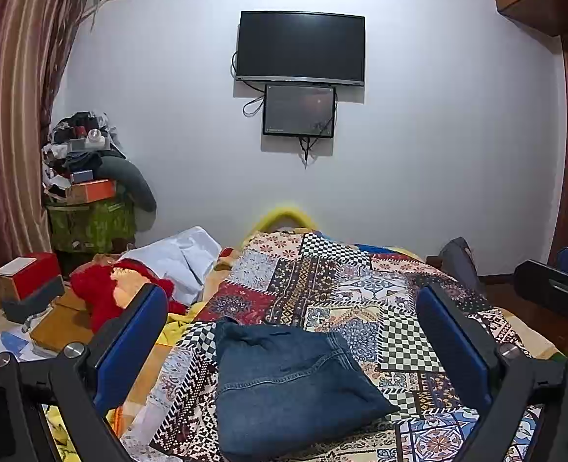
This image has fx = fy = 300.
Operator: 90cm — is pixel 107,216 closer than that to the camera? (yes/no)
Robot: No
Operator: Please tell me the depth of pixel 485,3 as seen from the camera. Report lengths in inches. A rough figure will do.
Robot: 51
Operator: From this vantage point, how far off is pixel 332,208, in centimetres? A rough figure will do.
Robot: 179
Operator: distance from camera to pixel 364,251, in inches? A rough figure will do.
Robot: 42
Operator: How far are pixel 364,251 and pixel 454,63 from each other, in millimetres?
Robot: 1427
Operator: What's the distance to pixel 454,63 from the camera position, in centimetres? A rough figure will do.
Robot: 146
